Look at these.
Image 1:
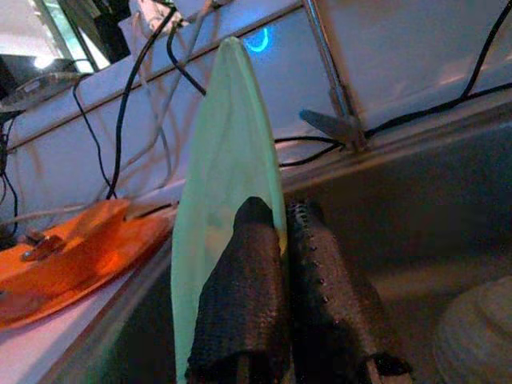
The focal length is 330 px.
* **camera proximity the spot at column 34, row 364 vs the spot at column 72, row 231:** spot at column 34, row 364
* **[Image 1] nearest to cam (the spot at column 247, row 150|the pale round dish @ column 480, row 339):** spot at column 247, row 150
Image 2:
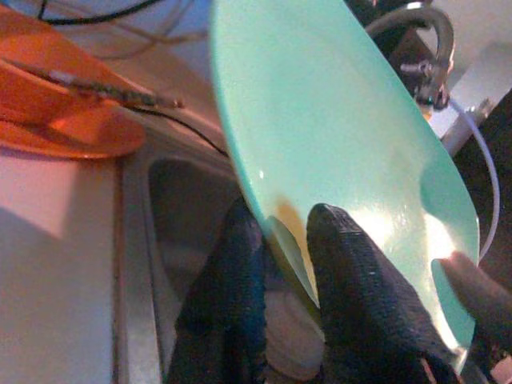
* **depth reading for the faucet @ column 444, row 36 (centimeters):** 33
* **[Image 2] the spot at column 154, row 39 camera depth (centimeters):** 45
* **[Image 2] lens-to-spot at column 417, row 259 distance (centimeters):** 19
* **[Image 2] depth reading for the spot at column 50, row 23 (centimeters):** 36
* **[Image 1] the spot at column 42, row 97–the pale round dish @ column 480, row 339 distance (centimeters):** 63
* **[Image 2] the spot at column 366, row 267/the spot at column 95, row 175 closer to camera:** spot at column 366, row 267
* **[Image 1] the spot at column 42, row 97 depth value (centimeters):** 48
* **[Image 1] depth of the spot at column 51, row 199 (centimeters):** 59
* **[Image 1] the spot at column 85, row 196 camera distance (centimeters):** 57
